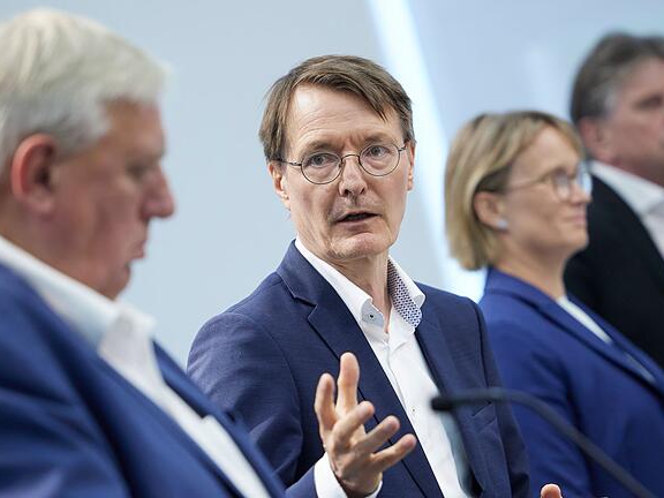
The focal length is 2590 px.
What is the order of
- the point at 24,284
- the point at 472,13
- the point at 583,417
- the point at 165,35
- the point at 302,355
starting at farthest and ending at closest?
1. the point at 472,13
2. the point at 165,35
3. the point at 583,417
4. the point at 302,355
5. the point at 24,284

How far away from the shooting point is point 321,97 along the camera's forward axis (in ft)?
14.8

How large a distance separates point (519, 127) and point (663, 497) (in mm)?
1009

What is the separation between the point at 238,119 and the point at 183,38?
0.97 ft

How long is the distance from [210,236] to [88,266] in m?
4.87

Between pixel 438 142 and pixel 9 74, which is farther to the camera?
pixel 438 142

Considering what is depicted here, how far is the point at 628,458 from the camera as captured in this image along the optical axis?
551 centimetres

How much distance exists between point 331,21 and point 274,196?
0.69 m

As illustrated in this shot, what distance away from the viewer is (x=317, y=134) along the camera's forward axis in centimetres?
451

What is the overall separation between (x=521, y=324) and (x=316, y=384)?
1.51 meters

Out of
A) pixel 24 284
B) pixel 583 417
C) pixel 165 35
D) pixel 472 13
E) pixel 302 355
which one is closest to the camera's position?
pixel 24 284

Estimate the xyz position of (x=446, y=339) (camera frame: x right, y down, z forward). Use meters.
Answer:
(0.21, 0.17, 4.73)

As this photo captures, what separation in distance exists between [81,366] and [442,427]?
168 centimetres

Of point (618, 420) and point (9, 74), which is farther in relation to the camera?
point (618, 420)

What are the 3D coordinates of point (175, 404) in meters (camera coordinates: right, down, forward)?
(-0.19, 0.19, 3.16)

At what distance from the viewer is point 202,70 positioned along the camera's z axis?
7.85 m

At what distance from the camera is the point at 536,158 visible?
605 centimetres

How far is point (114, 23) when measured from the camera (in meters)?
7.61

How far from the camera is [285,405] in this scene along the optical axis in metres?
4.06

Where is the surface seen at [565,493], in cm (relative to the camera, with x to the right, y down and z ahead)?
(47, 49, 517)

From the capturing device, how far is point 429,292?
492 cm

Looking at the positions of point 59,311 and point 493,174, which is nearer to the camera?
point 59,311

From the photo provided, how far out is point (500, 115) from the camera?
20.3ft
